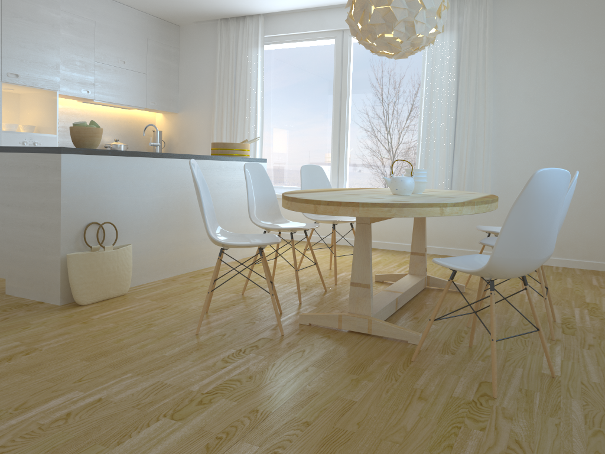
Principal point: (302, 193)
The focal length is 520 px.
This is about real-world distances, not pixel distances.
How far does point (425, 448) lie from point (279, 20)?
551 cm

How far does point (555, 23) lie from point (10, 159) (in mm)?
4770

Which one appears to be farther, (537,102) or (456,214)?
(537,102)

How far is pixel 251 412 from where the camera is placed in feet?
6.07

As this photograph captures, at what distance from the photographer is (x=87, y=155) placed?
326 cm

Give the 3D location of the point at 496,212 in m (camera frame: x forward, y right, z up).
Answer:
(5.26, 1.95, -0.19)

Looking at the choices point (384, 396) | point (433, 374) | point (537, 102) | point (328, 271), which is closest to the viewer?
point (384, 396)

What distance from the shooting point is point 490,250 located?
530 centimetres

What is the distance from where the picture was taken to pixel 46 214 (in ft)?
10.4

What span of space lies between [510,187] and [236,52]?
3609 mm

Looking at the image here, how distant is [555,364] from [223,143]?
3423mm

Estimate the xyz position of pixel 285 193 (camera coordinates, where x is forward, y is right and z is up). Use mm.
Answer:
(2934, -94, 5)

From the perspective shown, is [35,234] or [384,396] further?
[35,234]

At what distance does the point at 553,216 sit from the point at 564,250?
3.26 meters

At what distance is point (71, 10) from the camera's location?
5448 millimetres

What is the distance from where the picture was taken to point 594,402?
2.02 meters

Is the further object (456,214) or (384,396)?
(456,214)

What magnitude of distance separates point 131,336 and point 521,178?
4023 mm

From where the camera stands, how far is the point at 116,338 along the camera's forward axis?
2.59 m

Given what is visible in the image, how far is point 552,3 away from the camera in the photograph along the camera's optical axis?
4.97 m

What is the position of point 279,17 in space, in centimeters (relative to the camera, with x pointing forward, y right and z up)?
(628, -27, 212)

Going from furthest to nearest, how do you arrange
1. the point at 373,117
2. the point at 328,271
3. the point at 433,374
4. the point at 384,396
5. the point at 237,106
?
the point at 237,106
the point at 373,117
the point at 328,271
the point at 433,374
the point at 384,396

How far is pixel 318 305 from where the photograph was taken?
3.32 meters
